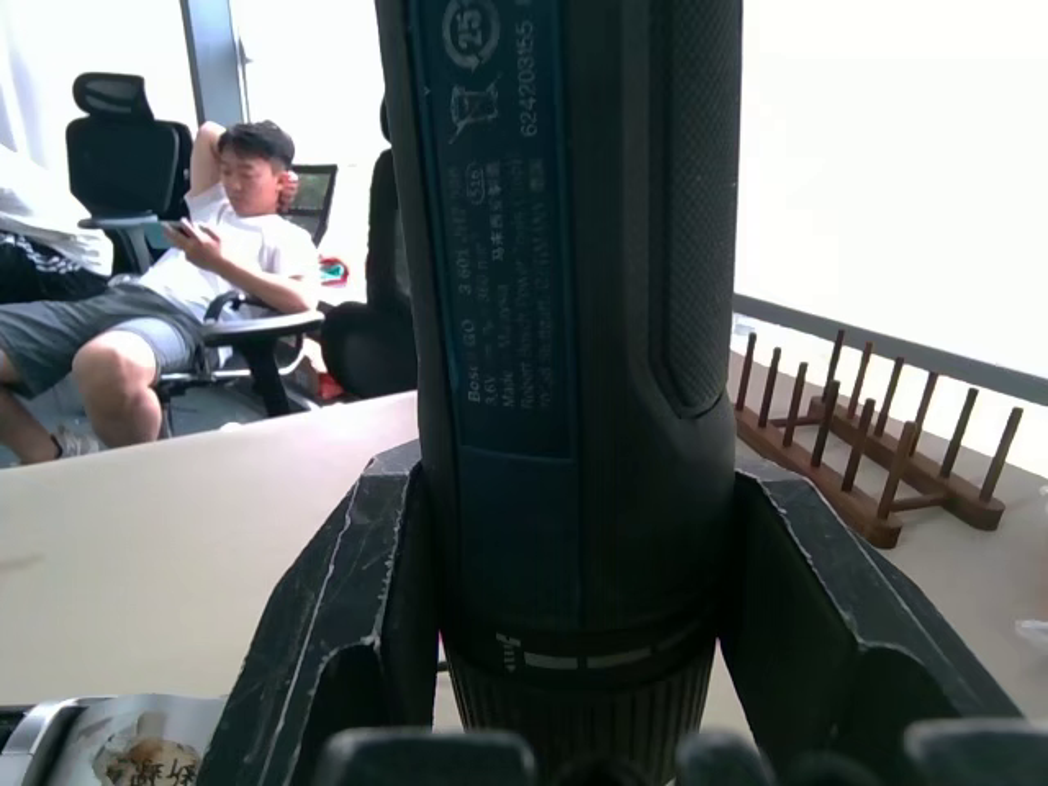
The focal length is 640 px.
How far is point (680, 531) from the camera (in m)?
0.070
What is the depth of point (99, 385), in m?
1.316
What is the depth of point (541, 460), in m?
0.066
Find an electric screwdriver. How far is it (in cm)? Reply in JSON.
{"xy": [565, 130], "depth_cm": 5.7}
